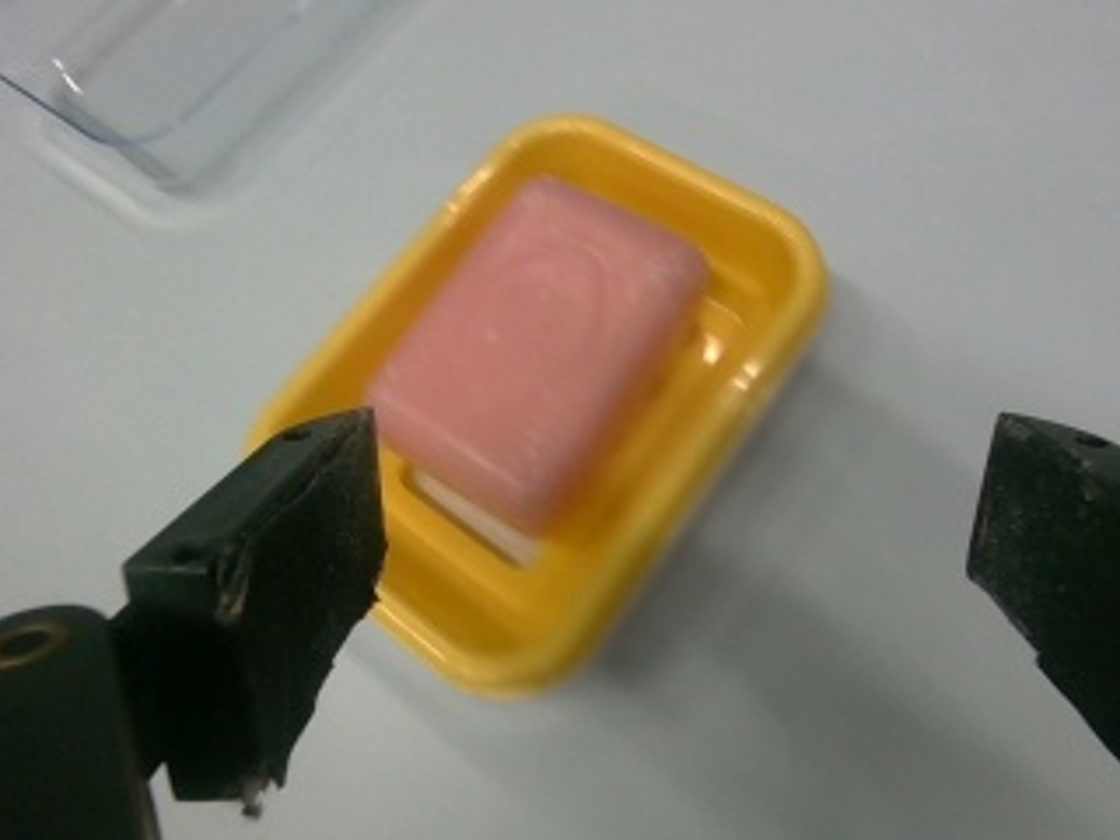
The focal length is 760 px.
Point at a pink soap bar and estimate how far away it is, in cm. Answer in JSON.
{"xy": [547, 327], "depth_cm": 16.8}
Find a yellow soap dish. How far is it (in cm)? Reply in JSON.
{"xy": [502, 621], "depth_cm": 17.2}
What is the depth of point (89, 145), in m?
0.26
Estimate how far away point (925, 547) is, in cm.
18.3
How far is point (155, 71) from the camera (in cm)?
26.9
